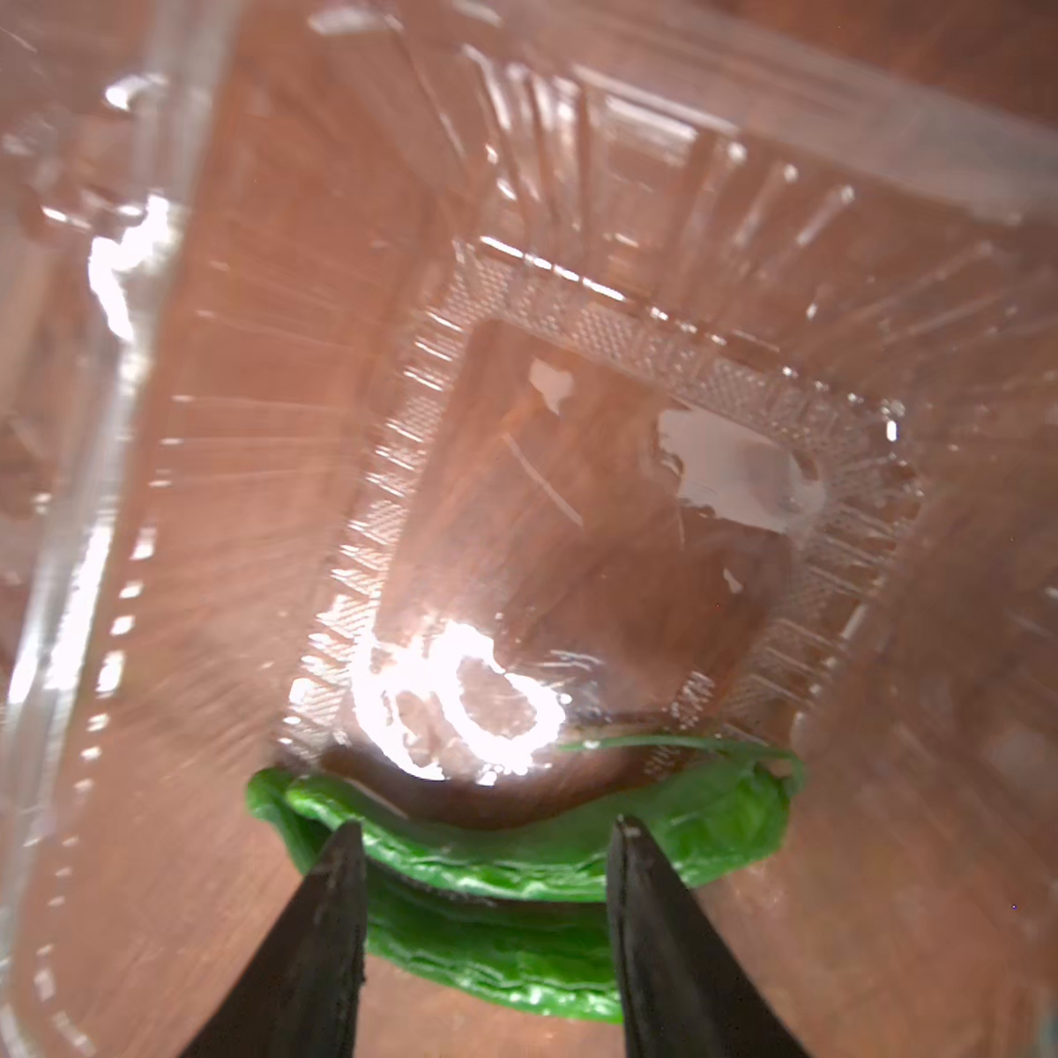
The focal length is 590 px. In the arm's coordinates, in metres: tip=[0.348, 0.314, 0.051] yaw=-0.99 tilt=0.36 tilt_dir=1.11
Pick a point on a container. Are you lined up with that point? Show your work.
Container: at (396, 394)
Where the gripper would land: (538, 749)
Offset right in the picture ≈ -0.030 m
Offset up in the picture ≈ 0.070 m
Picture right, in the arm's axes = (cos(yaw), sin(yaw)) = (cos(-0.99), sin(-0.99)) = (0.549, -0.836)
Picture up, in the arm's axes = (-sin(yaw), cos(yaw)) = (0.836, 0.549)
Move = offset right * picture right + offset up * picture up = -0.030 * (0.549, -0.836) + 0.070 * (0.836, 0.549) = (0.042, 0.064) m
Target = tip + move = (0.348, 0.314) + (0.042, 0.064) = (0.390, 0.378) m
Length of the move = sqrt(0.042^2 + 0.064^2) = 0.077 m
Lined up (within 0.02 m)? 0.077 >= 0.02, so no
